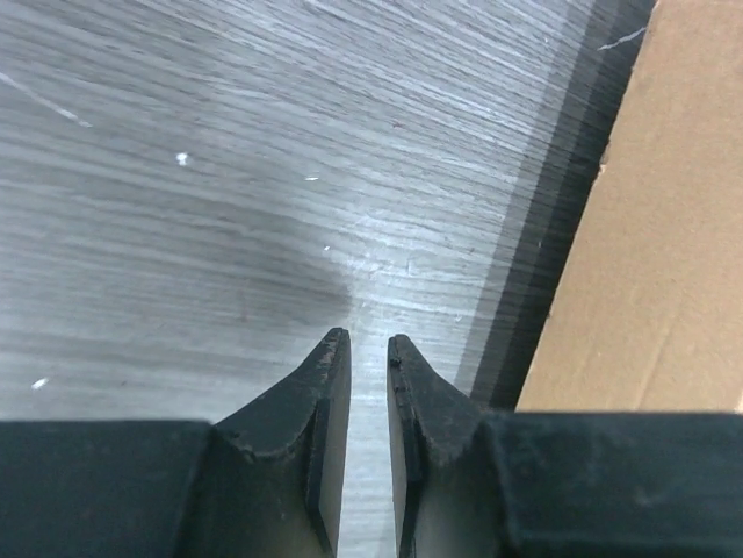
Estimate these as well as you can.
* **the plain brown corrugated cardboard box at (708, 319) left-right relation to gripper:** right
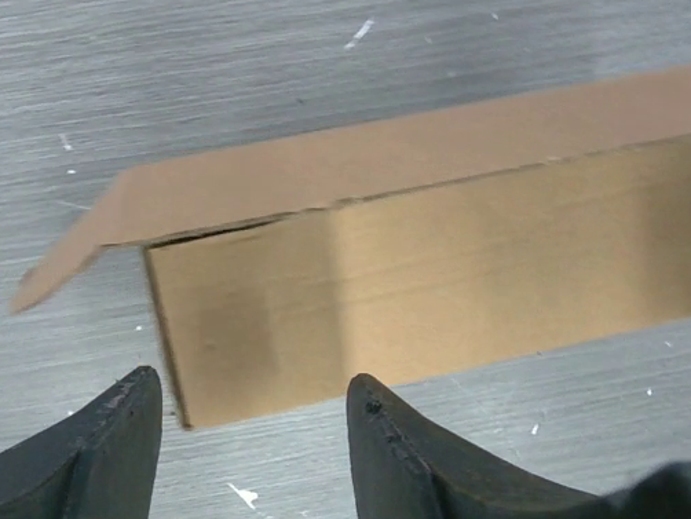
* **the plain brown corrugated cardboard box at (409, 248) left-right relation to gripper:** right
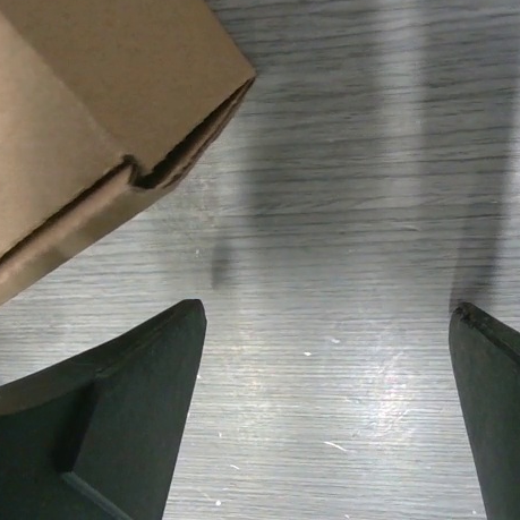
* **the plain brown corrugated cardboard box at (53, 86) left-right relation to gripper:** left
